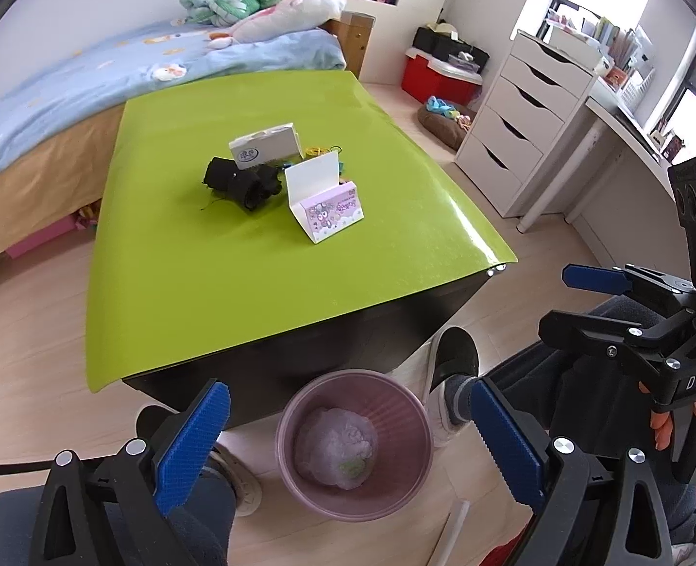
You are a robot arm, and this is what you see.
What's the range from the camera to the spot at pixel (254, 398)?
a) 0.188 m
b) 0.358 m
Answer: b)
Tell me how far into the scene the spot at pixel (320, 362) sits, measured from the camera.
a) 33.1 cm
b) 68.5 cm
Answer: a)
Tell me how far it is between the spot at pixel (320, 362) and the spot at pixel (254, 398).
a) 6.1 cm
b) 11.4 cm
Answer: b)
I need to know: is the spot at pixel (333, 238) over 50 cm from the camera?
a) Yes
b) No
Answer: b)
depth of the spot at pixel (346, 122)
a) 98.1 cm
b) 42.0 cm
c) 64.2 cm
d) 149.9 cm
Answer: b)
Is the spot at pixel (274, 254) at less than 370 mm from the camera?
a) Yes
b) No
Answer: a)
